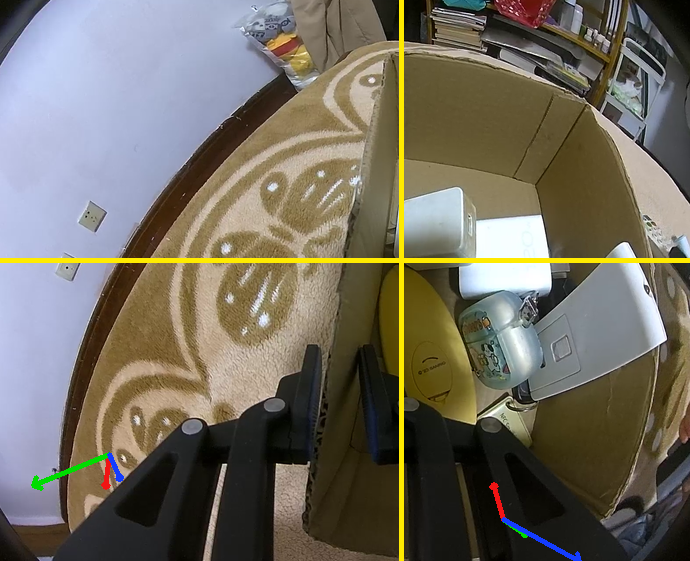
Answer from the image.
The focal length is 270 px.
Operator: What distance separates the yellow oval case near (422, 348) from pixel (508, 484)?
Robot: 12.3 centimeters
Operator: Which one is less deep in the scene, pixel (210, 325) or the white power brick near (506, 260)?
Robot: the white power brick near (506, 260)
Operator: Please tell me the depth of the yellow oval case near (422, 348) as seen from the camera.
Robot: 16.4 centimeters
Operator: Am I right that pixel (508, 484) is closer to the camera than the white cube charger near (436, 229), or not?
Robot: yes
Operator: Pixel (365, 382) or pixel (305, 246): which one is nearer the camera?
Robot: pixel (365, 382)
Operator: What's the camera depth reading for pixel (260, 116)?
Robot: 98.5 centimeters
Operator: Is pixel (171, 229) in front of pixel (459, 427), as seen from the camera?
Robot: no
